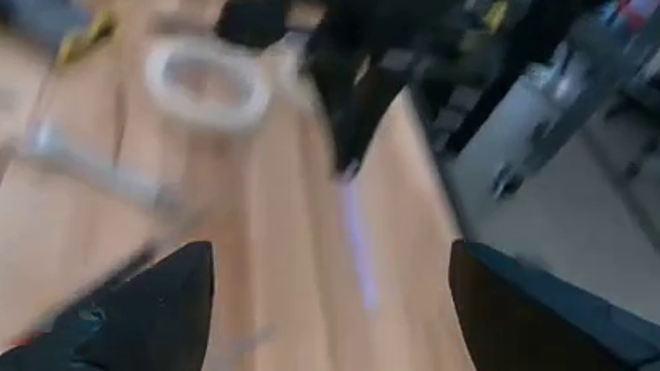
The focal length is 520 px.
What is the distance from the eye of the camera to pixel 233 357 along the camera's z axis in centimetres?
31.2

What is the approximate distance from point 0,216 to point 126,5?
288 millimetres

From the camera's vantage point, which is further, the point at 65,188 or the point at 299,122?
the point at 299,122

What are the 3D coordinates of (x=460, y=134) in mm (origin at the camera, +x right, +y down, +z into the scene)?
(201, -81, 833)

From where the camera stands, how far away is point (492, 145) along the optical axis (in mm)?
2293

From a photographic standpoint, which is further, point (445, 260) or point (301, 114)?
point (301, 114)

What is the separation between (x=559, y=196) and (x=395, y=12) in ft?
6.978

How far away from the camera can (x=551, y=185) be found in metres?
2.259

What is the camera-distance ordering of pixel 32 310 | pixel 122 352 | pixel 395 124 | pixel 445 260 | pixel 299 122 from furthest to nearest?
pixel 395 124 → pixel 299 122 → pixel 445 260 → pixel 32 310 → pixel 122 352

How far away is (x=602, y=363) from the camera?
2.59 inches

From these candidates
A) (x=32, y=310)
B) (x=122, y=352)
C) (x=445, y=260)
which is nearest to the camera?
(x=122, y=352)

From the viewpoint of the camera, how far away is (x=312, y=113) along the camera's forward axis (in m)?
0.505

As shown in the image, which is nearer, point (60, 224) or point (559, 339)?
point (559, 339)

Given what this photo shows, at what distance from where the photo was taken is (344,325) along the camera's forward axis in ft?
1.179

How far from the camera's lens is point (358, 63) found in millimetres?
324

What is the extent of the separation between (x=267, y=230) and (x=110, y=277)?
0.119m

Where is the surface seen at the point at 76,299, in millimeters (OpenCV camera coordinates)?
(-150, 67, 296)

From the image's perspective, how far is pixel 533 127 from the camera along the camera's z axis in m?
2.512

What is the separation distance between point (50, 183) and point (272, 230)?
6.28 inches

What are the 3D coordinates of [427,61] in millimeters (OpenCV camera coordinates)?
(61, -78, 332)

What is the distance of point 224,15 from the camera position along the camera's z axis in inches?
11.67

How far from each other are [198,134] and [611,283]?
6.353ft

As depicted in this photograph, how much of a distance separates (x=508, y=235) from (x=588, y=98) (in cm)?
56.4
